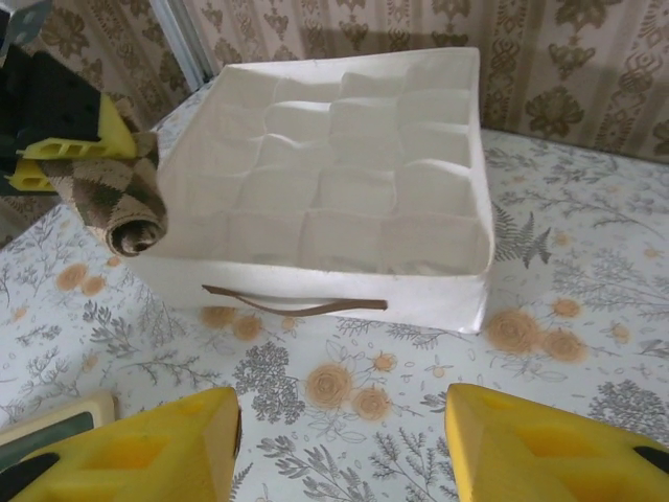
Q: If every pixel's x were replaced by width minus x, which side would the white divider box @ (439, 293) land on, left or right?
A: Left
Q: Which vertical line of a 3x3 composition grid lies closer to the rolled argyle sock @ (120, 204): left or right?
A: Left
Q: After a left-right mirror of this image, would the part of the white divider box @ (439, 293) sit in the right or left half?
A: Left
